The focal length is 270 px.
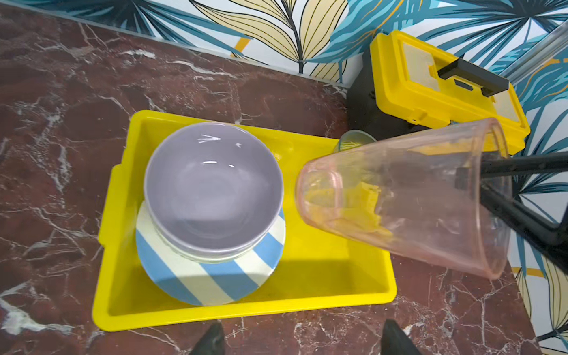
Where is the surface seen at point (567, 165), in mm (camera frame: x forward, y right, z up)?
(135, 152, 6)

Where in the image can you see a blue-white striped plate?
[208,280]

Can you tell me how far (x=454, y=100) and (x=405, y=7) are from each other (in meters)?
0.211

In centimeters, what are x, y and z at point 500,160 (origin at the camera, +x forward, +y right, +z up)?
(16.5, 13.9, 1.0)

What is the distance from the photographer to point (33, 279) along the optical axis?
0.352 metres

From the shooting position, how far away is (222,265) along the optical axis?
38.5cm

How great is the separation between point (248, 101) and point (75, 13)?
0.343m

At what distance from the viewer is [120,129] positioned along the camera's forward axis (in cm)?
45.9

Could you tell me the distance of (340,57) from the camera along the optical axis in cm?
63.6

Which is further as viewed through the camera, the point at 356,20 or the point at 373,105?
the point at 356,20

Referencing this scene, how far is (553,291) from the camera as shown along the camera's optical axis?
22.26 inches

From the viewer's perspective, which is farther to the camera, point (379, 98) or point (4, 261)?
point (379, 98)

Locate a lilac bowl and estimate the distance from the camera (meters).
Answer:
[213, 187], 0.373 meters

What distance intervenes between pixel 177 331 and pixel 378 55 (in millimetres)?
535

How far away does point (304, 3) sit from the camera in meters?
0.527

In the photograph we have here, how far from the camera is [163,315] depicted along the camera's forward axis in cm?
29.0

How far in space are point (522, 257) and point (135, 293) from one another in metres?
0.825

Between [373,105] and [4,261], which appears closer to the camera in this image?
[4,261]

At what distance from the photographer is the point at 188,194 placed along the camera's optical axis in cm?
35.4
